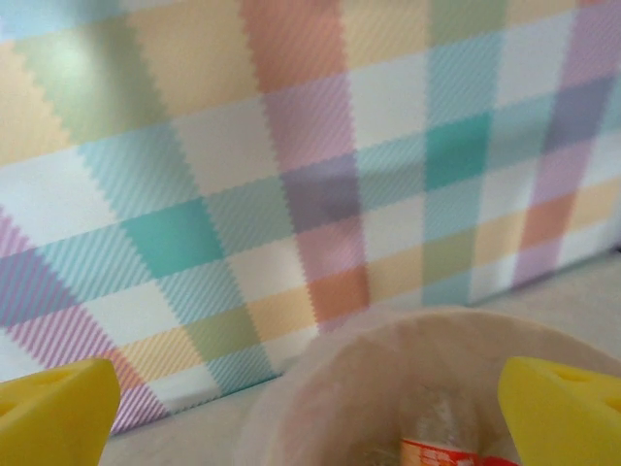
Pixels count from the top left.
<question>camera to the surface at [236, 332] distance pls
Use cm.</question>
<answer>53.7</answer>
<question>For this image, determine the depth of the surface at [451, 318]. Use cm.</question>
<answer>29.0</answer>
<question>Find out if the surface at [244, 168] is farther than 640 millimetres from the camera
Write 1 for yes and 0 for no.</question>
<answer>0</answer>
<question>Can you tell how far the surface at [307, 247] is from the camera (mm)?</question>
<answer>485</answer>
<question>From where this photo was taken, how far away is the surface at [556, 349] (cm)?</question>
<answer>26.5</answer>
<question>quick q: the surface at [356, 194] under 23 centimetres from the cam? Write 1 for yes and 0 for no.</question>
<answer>0</answer>
